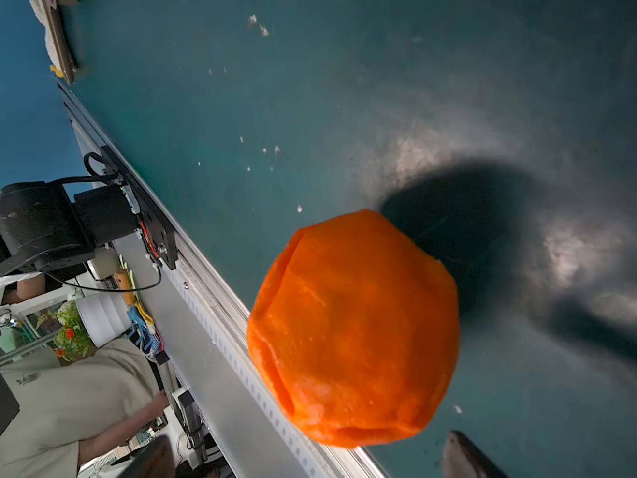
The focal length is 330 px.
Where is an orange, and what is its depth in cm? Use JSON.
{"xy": [353, 321], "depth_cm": 8.7}
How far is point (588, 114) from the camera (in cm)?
7.9
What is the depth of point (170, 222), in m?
0.365
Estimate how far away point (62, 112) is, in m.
0.599
